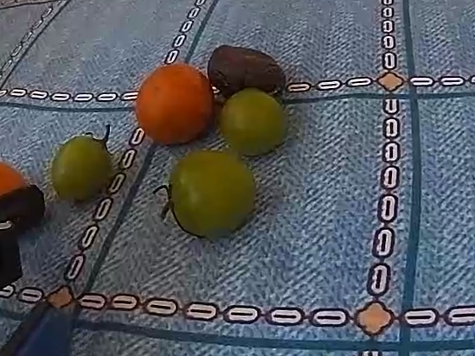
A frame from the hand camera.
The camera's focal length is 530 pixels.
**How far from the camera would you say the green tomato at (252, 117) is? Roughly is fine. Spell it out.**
Two hundred thirty-three millimetres.

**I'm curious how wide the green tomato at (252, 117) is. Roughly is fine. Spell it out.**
Thirty millimetres.

